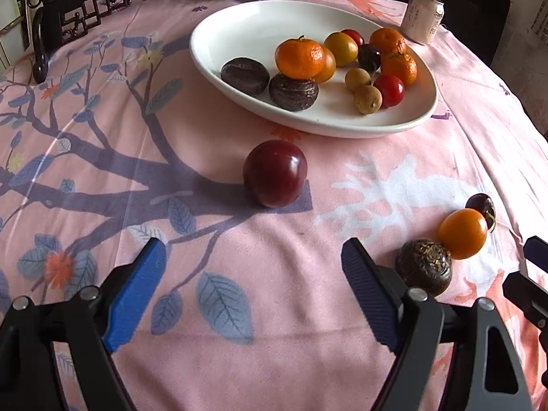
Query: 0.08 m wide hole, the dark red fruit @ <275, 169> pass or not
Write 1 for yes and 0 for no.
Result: 1
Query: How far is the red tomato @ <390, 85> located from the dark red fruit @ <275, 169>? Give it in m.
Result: 0.144
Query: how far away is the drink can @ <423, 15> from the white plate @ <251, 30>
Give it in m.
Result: 0.296
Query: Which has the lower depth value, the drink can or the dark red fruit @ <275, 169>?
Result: dark red fruit
